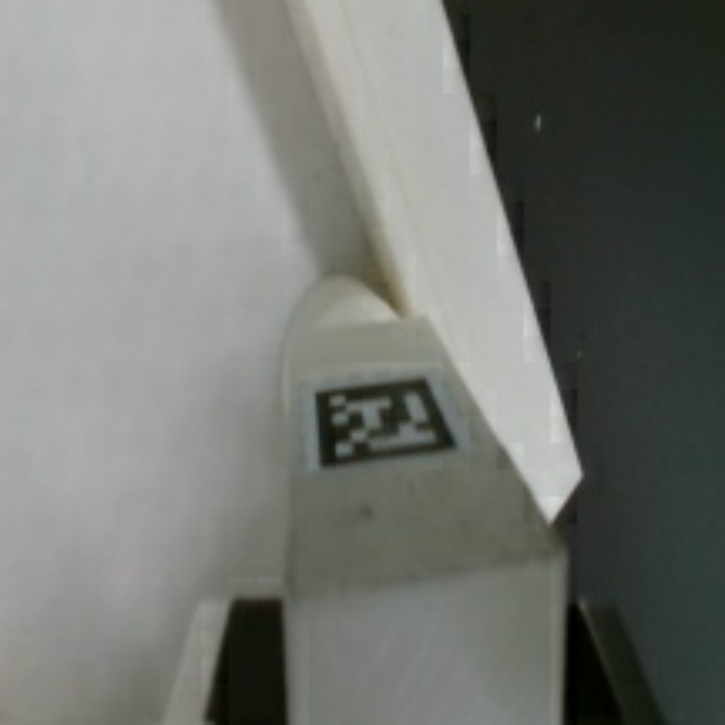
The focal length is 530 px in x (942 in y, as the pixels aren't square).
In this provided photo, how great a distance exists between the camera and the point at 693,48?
170 millimetres

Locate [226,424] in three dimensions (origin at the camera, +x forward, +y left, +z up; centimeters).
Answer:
(14.6, 3.7, -1.0)

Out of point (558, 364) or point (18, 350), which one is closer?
point (18, 350)

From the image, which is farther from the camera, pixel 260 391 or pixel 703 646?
pixel 703 646

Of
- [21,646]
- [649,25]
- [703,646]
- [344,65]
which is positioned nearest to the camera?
[344,65]

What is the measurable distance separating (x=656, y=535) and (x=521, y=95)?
100 millimetres

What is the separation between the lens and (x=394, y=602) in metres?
0.061

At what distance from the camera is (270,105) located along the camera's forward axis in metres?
0.141

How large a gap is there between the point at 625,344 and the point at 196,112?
0.457 feet

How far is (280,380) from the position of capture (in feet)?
0.487

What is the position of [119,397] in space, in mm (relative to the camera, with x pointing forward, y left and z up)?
(139, 63, -5)

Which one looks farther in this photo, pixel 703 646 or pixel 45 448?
pixel 703 646

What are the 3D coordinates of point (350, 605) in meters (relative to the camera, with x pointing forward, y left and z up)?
(0.060, 0.001, -0.016)

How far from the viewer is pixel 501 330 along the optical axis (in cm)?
13.3

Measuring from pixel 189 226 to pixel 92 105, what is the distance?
0.027 meters

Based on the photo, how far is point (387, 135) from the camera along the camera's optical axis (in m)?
0.122

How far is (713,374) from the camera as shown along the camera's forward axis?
185mm

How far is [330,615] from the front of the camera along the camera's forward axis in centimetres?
6.0

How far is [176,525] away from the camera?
14.6 cm

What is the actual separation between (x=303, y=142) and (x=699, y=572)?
0.541 feet

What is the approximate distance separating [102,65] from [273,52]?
0.042m

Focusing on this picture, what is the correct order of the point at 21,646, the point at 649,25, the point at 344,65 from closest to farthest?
the point at 344,65
the point at 21,646
the point at 649,25

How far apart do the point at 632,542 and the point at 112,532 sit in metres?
0.165
